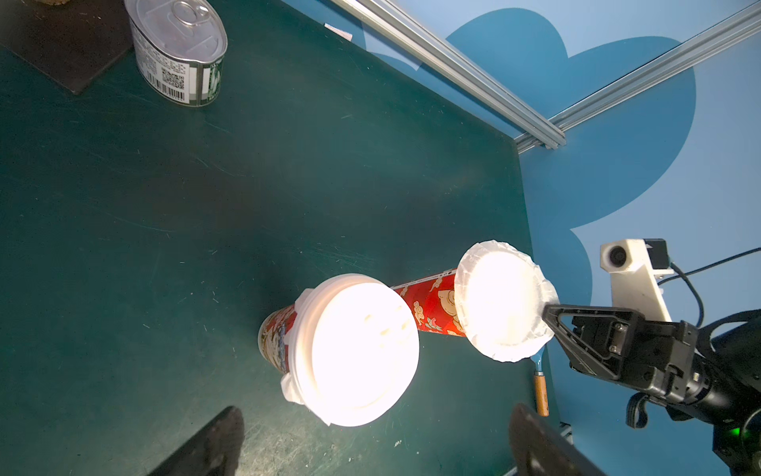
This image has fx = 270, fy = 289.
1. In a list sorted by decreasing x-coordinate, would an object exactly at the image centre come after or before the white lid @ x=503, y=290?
After
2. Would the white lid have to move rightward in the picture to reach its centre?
No
